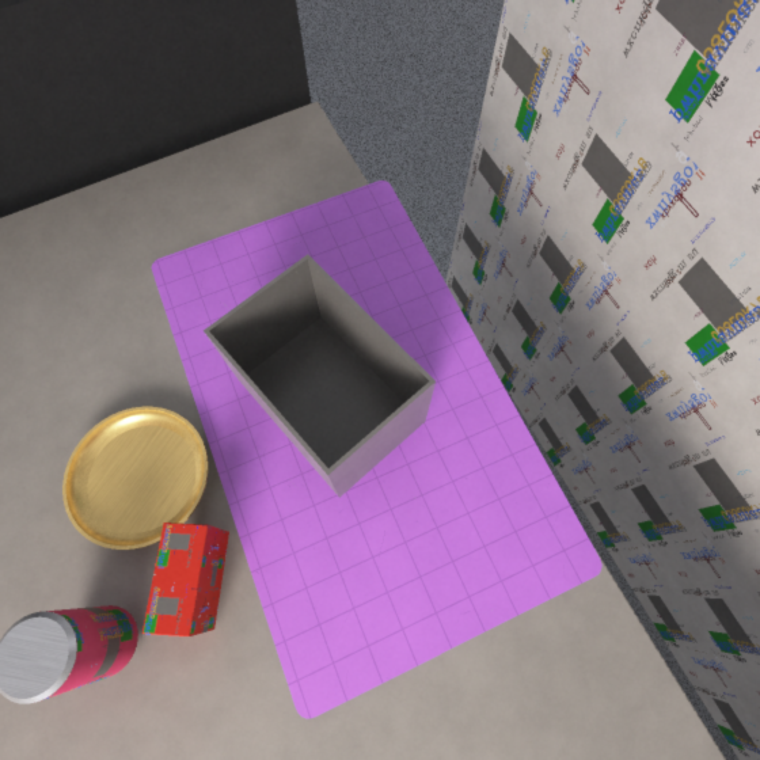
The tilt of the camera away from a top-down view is 21°.
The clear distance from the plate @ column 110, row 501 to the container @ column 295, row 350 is 0.072 m.
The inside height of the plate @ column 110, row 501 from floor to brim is 0.016 m.
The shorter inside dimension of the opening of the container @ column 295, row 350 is 0.123 m.
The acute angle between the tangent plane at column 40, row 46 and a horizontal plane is 90°.
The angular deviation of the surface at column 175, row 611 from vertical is 90°.
